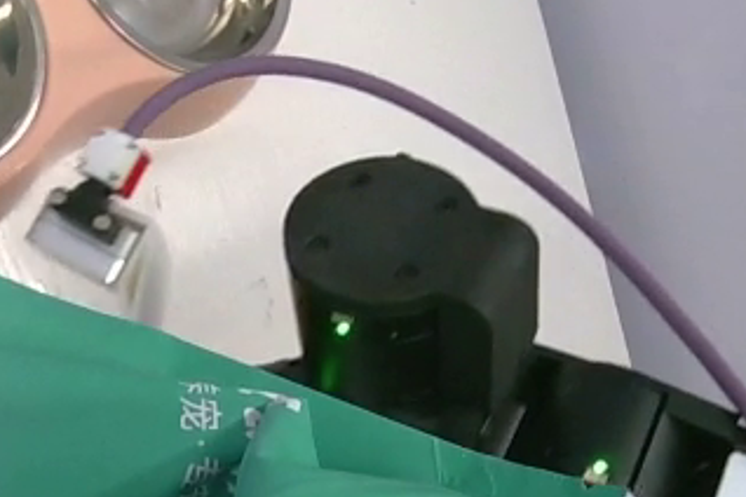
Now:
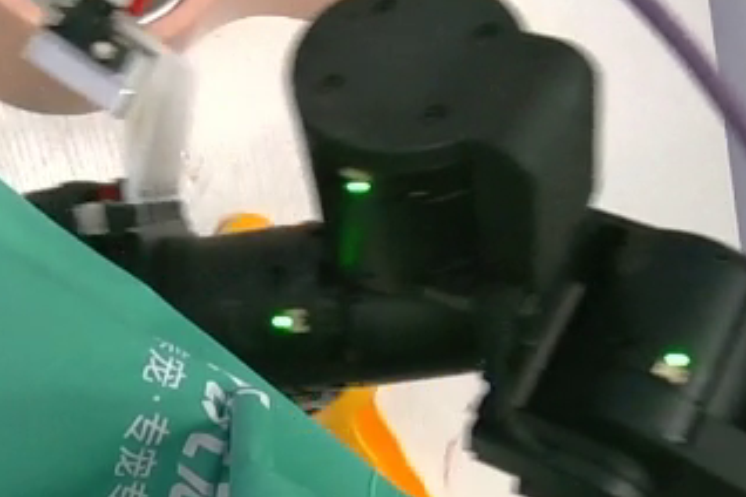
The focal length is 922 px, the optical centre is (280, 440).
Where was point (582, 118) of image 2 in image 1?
moved
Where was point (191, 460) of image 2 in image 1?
out of view
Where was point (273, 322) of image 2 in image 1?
hidden
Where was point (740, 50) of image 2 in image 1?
[591, 119]
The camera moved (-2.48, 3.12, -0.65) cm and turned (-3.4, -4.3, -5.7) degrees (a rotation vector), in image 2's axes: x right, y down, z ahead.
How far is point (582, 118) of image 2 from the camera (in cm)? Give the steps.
Same point in image 1: it moved, so can't triangulate
Estimated depth: about 21.3 cm
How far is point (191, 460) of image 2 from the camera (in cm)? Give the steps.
Same point in image 1: out of view, so can't triangulate
Estimated depth: about 16.9 cm
